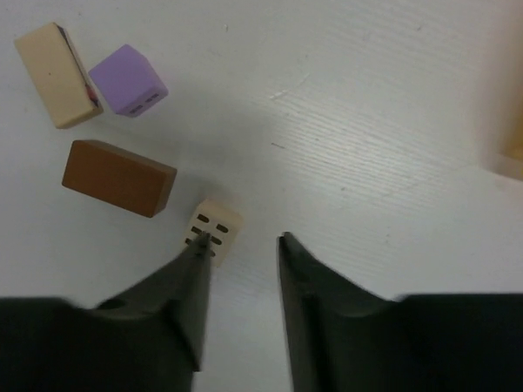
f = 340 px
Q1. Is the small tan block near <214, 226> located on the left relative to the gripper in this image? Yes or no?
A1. yes

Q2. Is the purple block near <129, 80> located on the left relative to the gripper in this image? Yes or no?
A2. yes

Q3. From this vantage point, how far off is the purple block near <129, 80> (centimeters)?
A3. 19.7 cm

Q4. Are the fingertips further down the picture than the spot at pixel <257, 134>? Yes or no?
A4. yes

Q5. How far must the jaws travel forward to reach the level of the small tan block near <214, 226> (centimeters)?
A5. 3.6 cm

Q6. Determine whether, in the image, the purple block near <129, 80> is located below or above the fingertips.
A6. above

